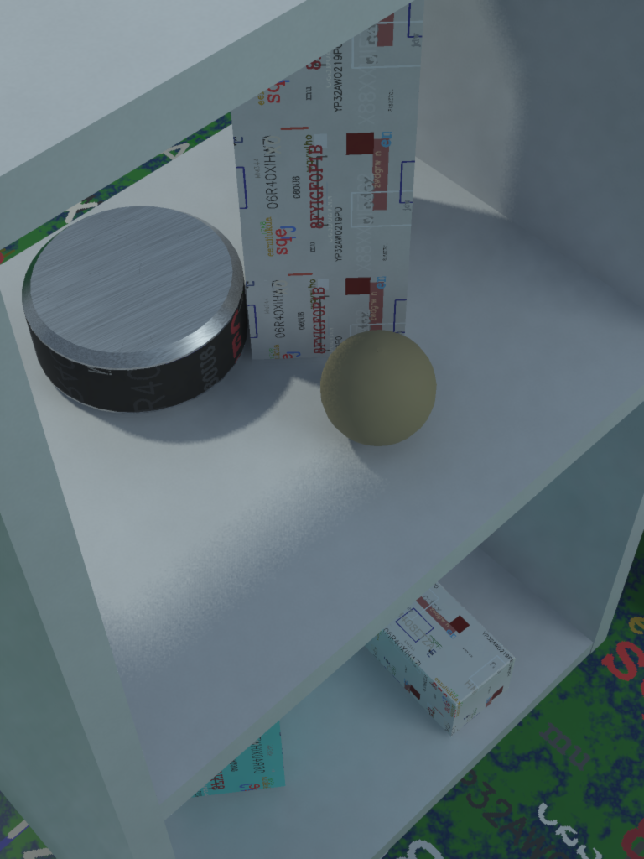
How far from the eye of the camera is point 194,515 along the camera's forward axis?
18.38 inches

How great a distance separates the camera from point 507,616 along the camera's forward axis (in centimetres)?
72.8

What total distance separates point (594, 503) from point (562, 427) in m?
0.157

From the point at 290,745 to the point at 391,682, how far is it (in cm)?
6.5

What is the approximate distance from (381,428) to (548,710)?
12.27 inches

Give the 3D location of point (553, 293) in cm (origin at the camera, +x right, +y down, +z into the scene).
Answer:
(9.6, -5.6, 53.0)

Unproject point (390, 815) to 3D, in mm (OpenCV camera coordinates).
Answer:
(35, 198, 660)

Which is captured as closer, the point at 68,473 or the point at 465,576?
the point at 68,473

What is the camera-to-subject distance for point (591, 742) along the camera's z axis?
0.697m

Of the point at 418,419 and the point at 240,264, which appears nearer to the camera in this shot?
the point at 418,419

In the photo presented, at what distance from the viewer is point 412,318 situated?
523 millimetres

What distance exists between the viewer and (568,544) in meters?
0.676

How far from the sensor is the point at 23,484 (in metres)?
0.251

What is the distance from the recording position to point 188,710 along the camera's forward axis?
1.381ft

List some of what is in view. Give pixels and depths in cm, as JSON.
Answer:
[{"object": "can", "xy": [137, 309], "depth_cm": 48.0}]

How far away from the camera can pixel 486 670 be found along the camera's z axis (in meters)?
0.666

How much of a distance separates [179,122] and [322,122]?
7.93 inches

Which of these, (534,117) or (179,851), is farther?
(179,851)
